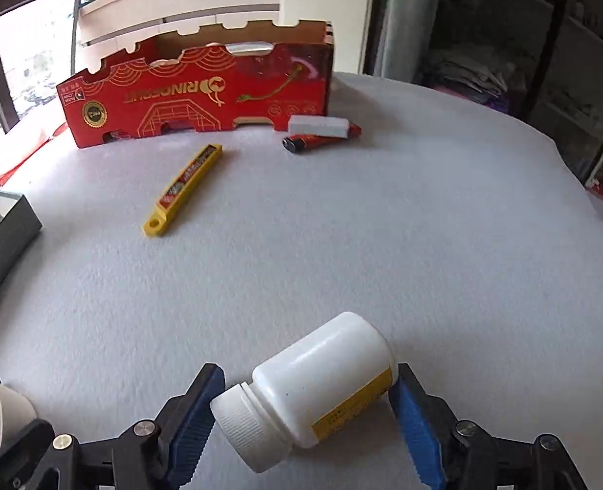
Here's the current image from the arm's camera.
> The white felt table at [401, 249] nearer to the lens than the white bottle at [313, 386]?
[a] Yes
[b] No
b
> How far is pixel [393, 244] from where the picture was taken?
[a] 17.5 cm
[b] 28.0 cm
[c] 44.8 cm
a
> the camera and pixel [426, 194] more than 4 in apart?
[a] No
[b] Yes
b
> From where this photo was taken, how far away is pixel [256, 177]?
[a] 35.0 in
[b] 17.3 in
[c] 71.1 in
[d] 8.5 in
d
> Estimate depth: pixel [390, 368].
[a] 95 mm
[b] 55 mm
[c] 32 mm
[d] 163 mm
a
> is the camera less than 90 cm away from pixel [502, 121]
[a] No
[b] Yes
b
